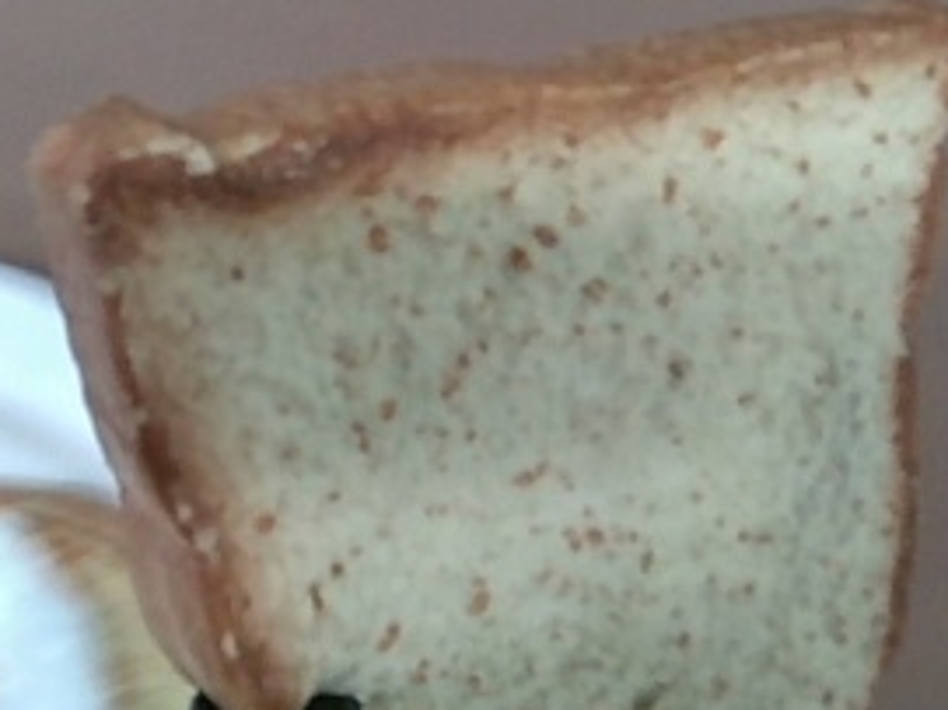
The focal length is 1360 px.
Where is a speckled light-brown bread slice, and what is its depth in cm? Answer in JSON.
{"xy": [494, 375], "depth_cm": 16.2}
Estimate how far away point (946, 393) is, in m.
0.356
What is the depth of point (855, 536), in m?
0.190
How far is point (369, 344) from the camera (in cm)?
15.9
